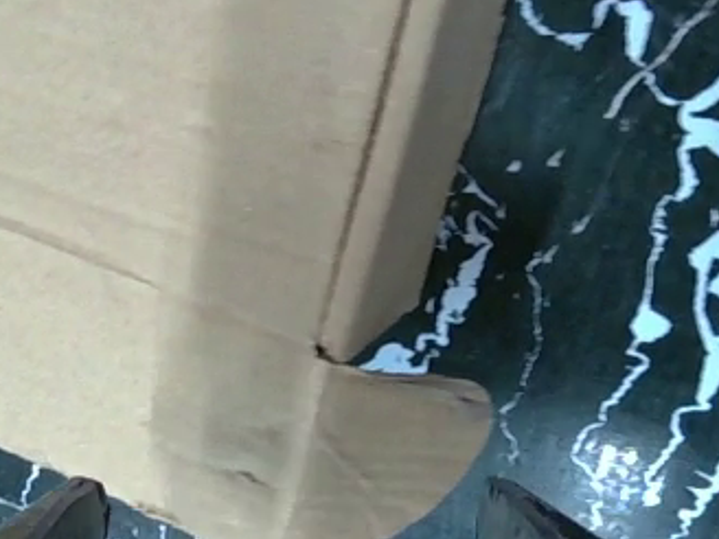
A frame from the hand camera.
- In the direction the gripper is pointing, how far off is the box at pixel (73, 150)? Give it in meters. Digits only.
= 0.055
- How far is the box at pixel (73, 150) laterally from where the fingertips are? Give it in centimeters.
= 4.1 left
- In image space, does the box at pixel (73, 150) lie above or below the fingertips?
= above
